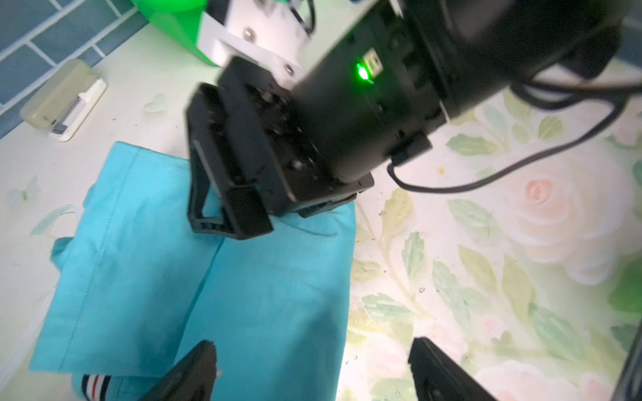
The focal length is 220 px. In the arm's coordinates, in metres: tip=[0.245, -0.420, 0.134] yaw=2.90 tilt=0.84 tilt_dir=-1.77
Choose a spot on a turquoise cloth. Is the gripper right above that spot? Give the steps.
Turquoise cloth: at (159, 287)
Spot straight below the gripper: (323, 318)
Gap right in the picture ≈ -0.122 m
Gap up in the picture ≈ 0.023 m
Picture right, in the arm's axes = (cos(yaw), sin(yaw)) = (cos(2.90), sin(2.90)) = (-0.971, 0.239)
Picture up, in the arm's axes = (-sin(yaw), cos(yaw)) = (-0.239, -0.971)
Move = gap right × picture right + gap up × picture up = -0.122 × (-0.971, 0.239) + 0.023 × (-0.239, -0.971) = (0.113, -0.051) m
New position = tip + move = (0.245, -0.420) + (0.113, -0.051) = (0.358, -0.471) m
Length of the move = √(0.113² + (-0.051)²) = 0.124 m
Lined up (within 0.02 m)? 0.124 ≥ 0.02, so no
